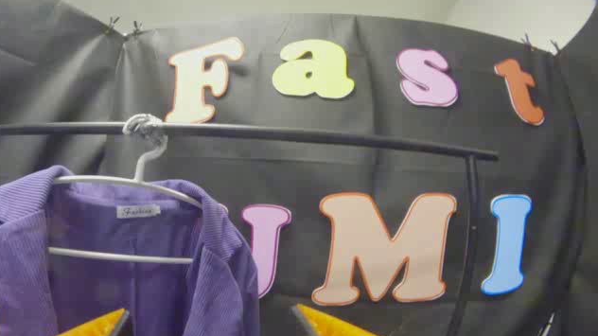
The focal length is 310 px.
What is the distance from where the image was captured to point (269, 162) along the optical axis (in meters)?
0.770

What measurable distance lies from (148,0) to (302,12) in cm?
70.2

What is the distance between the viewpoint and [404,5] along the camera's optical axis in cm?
103.5

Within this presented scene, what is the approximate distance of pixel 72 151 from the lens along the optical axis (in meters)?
0.643

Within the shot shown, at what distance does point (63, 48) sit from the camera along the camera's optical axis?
2.181 ft

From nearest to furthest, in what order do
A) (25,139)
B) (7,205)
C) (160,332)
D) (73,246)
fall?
(7,205)
(73,246)
(160,332)
(25,139)

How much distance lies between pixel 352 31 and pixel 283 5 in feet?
1.001

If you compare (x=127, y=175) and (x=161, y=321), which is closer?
(x=161, y=321)

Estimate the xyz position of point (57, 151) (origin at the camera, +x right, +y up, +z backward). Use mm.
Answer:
(-615, 61, -595)

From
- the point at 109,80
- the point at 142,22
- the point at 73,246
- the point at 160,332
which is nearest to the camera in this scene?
the point at 73,246

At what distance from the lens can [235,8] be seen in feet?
3.469

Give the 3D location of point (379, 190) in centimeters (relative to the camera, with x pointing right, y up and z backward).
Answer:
(20.7, -6.0, -74.3)

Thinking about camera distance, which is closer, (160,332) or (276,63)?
(160,332)

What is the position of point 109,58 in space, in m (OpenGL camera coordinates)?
(-0.659, 0.485, -0.882)

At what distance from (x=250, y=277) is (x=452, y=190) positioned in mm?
613

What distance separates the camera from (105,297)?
0.242 metres

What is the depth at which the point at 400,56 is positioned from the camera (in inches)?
36.15

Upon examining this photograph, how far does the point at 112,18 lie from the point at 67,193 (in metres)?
1.172

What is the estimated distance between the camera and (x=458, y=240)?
2.353 ft

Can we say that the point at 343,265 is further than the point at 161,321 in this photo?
Yes

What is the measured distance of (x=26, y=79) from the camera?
52.5 centimetres

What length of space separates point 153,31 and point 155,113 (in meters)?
0.484

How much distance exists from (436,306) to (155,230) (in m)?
0.736
